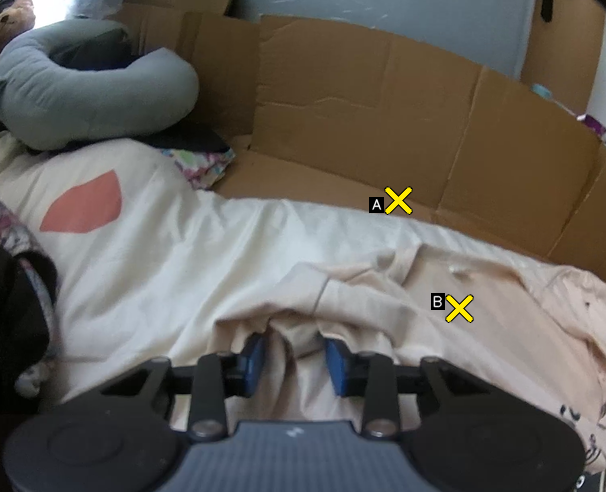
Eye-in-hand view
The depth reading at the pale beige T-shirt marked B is 21.9 cm.
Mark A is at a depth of 40.5 cm.
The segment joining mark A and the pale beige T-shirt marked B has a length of 22.0 cm.
